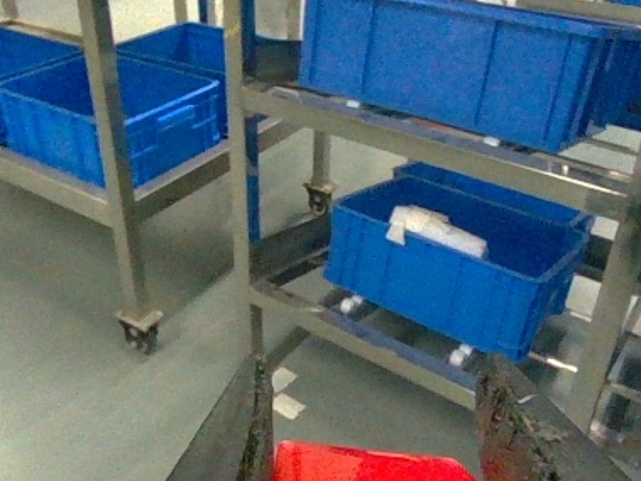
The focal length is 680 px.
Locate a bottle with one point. No bottle visible
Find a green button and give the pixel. Not found
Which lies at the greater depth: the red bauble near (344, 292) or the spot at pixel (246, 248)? Not in view
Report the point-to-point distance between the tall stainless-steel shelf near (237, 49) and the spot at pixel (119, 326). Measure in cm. 83 cm
